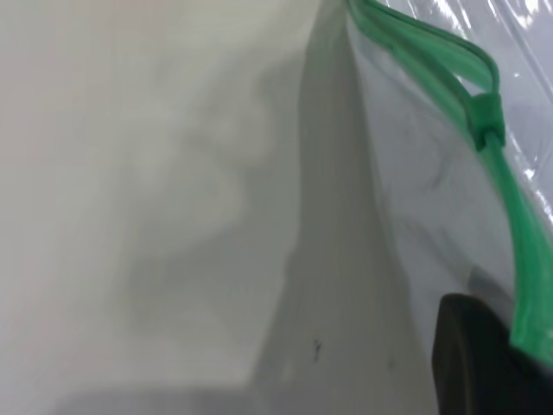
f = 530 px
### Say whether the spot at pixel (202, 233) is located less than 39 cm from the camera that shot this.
Yes.

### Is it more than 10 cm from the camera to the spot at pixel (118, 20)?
Yes.

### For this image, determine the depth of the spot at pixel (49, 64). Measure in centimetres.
About 22.5 cm from the camera.

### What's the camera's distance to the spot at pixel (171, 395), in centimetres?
The depth is 19.2 cm.

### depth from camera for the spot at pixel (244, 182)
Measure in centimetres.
It's 22.8 cm away.

